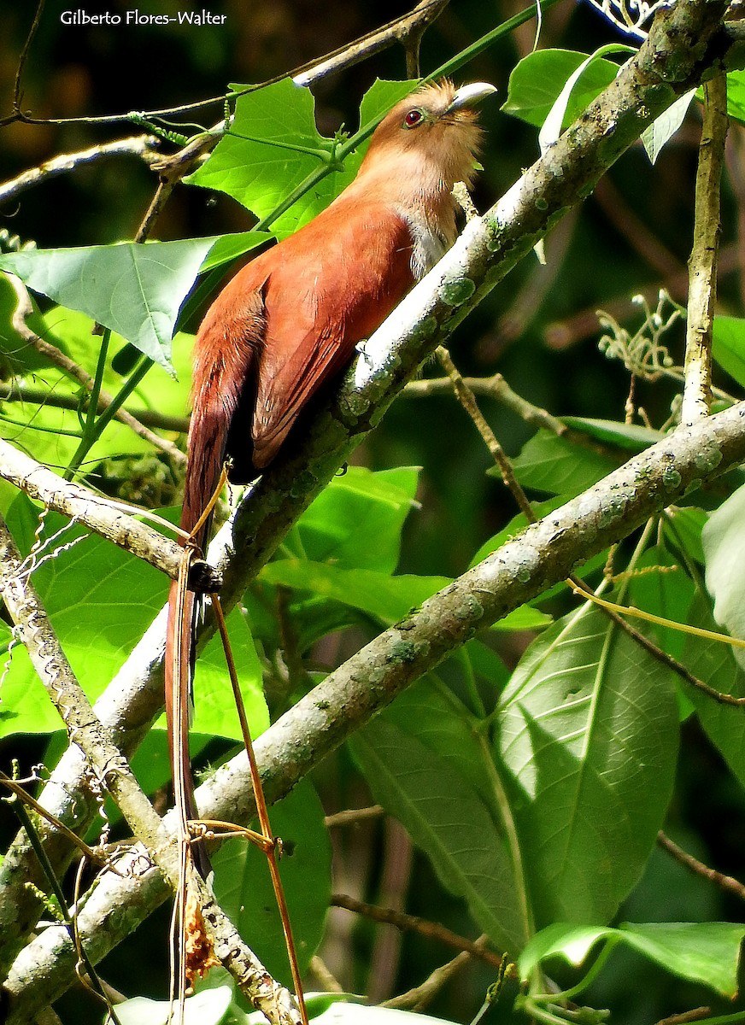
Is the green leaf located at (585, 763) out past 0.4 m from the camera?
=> Yes.
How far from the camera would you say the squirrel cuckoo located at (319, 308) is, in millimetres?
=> 725
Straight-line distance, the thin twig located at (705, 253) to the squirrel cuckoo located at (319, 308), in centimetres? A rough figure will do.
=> 19
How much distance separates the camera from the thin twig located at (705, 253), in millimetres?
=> 731
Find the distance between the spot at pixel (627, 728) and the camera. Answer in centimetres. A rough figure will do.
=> 75
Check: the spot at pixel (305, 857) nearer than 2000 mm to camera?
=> Yes.
